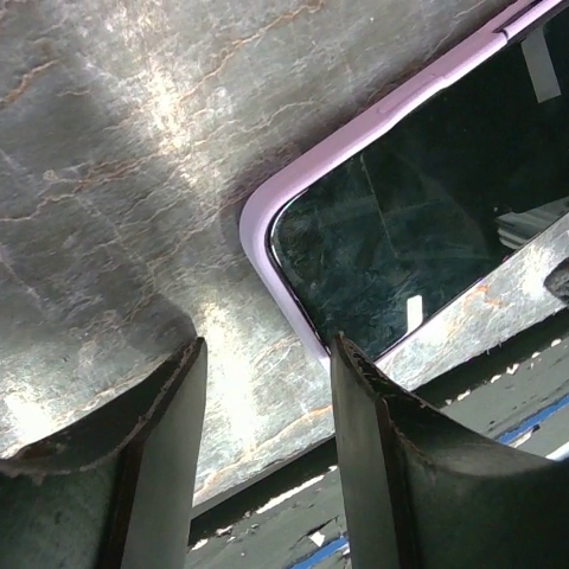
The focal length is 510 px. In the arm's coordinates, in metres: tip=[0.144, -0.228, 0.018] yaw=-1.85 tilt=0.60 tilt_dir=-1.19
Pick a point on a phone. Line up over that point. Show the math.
Phone: pixel (401, 210)
Spot straight below the gripper: (250, 329)
Gap right in the image ≈ 0.042 m
Gap up in the image ≈ 0.036 m
Image right, in the arm's axes = (cos(yaw), sin(yaw)) = (cos(-1.85), sin(-1.85)) = (-0.276, -0.961)
Image up, in the arm's axes = (-sin(yaw), cos(yaw)) = (0.961, -0.276)
Move = gap right * image right + gap up * image up = 0.042 * (-0.276, -0.961) + 0.036 * (0.961, -0.276) = (0.023, -0.050) m
Goal = tip + move = (0.144, -0.228) + (0.023, -0.050) = (0.167, -0.278) m
Distance to move = sqrt(0.023^2 + (-0.050)^2) = 0.055 m
Lined up to begin with (within 0.02 m)? 0.055 >= 0.02, so no
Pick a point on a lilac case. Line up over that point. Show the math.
Lilac case: pixel (345, 142)
Spot straight below the gripper: (250, 329)
Gap right in the image ≈ 0.022 m
Gap up in the image ≈ 0.056 m
Image right, in the arm's axes = (cos(yaw), sin(yaw)) = (cos(-1.85), sin(-1.85)) = (-0.276, -0.961)
Image up, in the arm's axes = (-sin(yaw), cos(yaw)) = (0.961, -0.276)
Move = gap right * image right + gap up * image up = 0.022 * (-0.276, -0.961) + 0.056 * (0.961, -0.276) = (0.048, -0.037) m
Goal = tip + move = (0.144, -0.228) + (0.048, -0.037) = (0.192, -0.265) m
Distance to move = sqrt(0.048^2 + (-0.037)^2) = 0.061 m
Lined up to begin with (within 0.02 m)? 0.061 >= 0.02, so no
